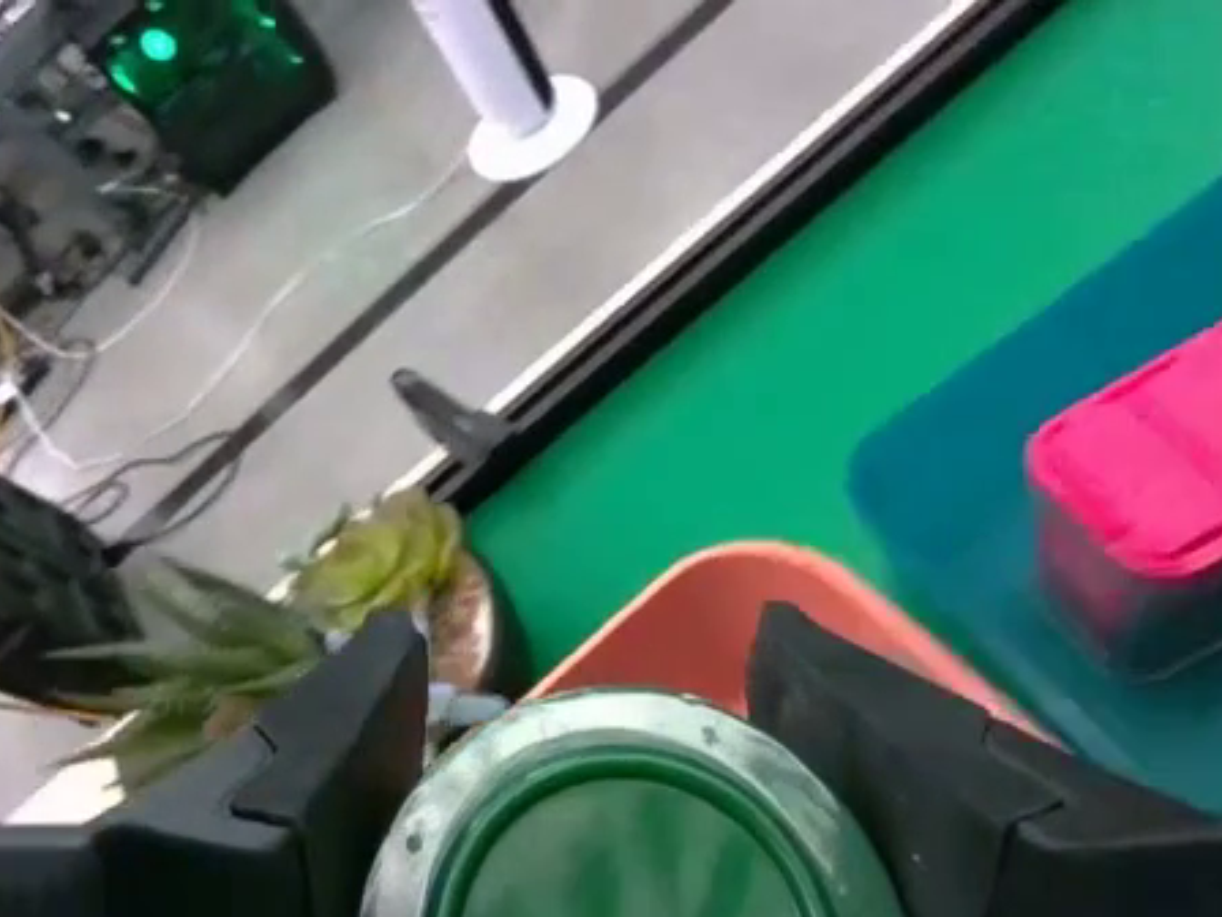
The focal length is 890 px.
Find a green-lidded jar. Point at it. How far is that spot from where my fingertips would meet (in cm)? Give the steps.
Where the fingertips would meet: pixel (584, 656), depth ≈ 11.0 cm
Green-lidded jar: pixel (617, 847), depth ≈ 7.2 cm
Forward = object depth - fingertip depth = 7.2 - 11.0 = -3.8 cm
Right of the fingertips ≈ -0.1 cm
Down from the fingertips ≈ 0.9 cm
Straight-line distance = √(forward² + right² + down²) = √((-3.8)² + (-0.1)² + 0.9²) = 3.9 cm
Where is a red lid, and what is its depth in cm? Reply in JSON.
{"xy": [1212, 448], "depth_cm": 20.4}
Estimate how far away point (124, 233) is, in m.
2.941
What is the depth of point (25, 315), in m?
2.998
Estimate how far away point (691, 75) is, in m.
1.943
